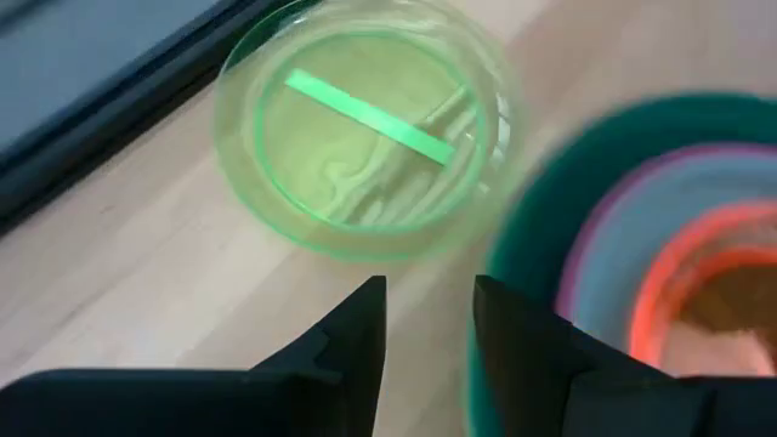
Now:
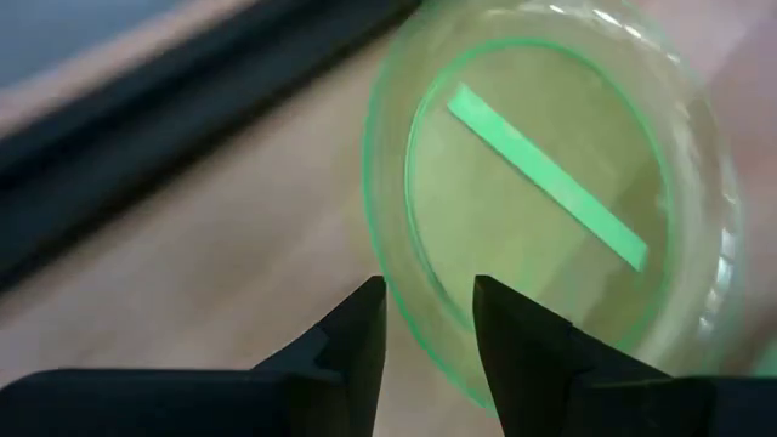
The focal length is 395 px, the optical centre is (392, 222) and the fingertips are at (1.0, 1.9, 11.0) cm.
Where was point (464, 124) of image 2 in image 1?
[299, 91]
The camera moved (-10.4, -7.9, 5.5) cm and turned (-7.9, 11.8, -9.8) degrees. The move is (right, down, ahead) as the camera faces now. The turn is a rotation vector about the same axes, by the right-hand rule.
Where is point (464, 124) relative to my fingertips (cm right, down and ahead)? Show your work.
In image 1: (299, 91)
Lens distortion: small
Corrected for the turn = (299, 91) rotated by (7.9, -11.8, 9.8) degrees = (231, -8)
Disparity in x = 231 - 464 = -233 px
Pixels from centre = 231 - 392 = -161 px
Depth = (focal length · move right - pixels from centre · move ahead) / disparity = (395 · (-10.4) - (-161) · 5.5) / (-233) = (-4108 - (-885.5)) / (-233) = -3222.5 / (-233) = 13.8 cm
Right of the camera = (x - centre x) · depth / focal length = (464 - 392) · 13.8 / 395 = 2.5 cm
Down from the camera = (y - centre y) · depth / focal length = (124 - 222) · 13.8 / 395 = -3.4 cm
Offset = (right, down, depth) - fingertips = (2.5, -3.4, 13.8) - (1.0, 1.9, 11.0) = (1.5, -5.3, 2.8) cm
Is that point where the fingertips would close? no
